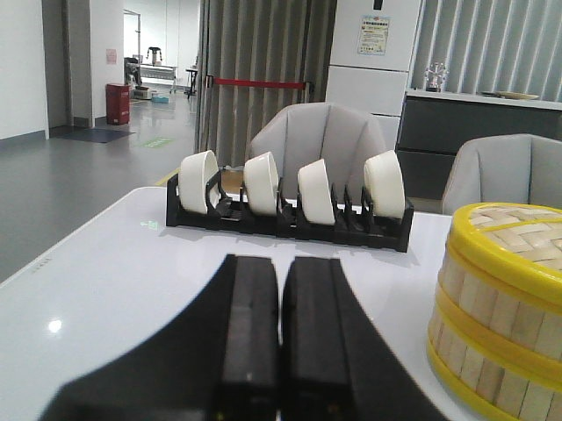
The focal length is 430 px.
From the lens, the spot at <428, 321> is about 515 mm away.
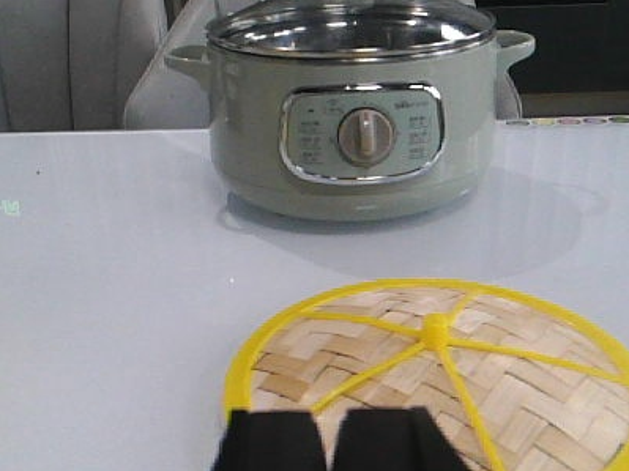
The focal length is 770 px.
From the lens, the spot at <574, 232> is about 608 mm away.
